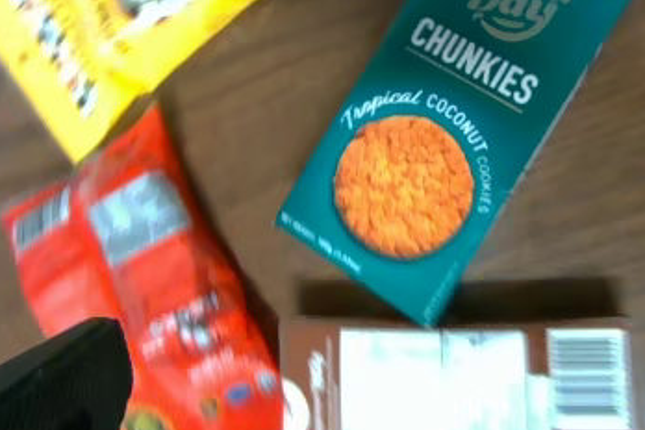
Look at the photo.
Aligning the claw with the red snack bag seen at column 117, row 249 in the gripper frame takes 12.9 centimetres left and 9.4 centimetres down.
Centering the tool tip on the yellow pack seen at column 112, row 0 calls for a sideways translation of 14.0 centimetres left.
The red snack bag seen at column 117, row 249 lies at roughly 27.6 centimetres from the camera.
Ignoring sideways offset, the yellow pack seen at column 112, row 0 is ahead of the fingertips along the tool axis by 22.1 centimetres.
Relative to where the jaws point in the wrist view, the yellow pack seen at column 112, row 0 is 0.5 centimetres up.
